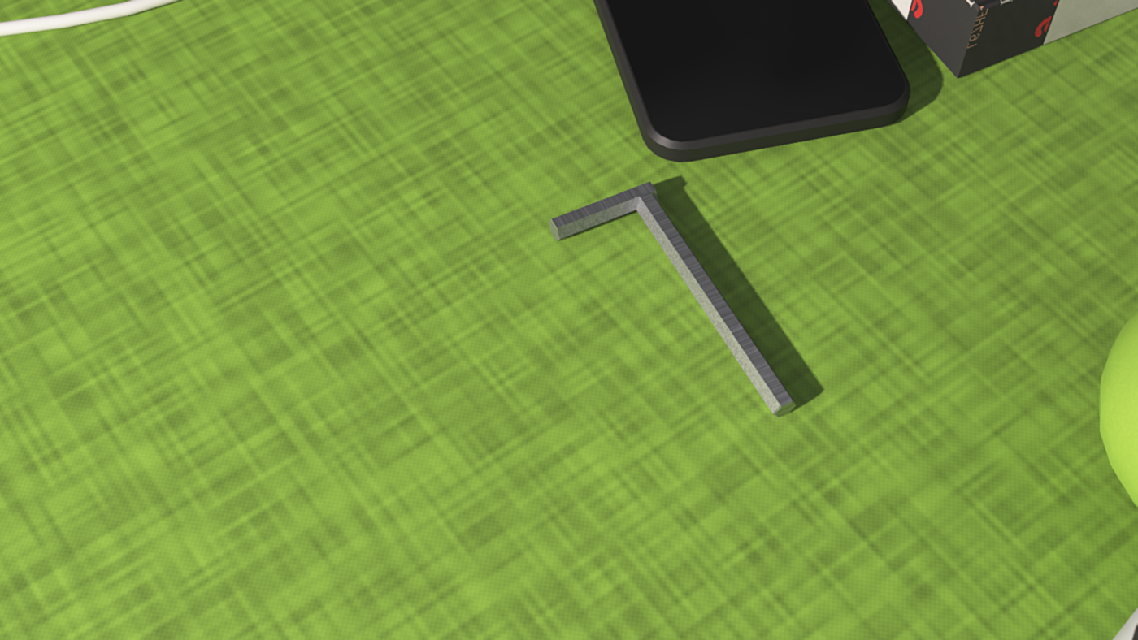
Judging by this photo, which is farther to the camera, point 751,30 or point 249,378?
point 751,30

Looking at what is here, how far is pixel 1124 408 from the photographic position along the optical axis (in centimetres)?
31.3

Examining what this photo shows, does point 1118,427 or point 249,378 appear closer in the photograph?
point 1118,427

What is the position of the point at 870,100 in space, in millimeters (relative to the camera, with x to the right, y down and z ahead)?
(82, -60, 403)

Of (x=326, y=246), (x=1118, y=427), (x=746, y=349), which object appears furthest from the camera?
(x=326, y=246)

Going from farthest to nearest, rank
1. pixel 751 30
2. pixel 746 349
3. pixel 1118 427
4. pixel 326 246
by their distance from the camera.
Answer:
1. pixel 751 30
2. pixel 326 246
3. pixel 746 349
4. pixel 1118 427

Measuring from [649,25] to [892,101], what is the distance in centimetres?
7.1

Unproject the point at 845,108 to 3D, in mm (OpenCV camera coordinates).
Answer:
(75, -57, 401)

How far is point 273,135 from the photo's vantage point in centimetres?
40.5

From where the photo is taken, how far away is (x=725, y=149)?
0.398m

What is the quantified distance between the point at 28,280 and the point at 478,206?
116 millimetres

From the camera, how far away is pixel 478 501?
34.1 centimetres

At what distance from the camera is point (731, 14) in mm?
422

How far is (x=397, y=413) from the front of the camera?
13.96 inches

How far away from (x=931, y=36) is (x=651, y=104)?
0.284 ft

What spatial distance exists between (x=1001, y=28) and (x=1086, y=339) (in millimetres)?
95

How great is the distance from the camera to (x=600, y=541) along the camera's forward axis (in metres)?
0.336

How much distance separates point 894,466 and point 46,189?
231 mm

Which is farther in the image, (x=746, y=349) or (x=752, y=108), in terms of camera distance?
(x=752, y=108)

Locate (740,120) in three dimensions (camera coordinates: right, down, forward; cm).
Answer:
(4.6, -5.4, 39.8)

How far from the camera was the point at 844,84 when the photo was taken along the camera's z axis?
0.406m

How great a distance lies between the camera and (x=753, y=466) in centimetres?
34.7

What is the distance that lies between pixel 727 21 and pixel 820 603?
17.5cm
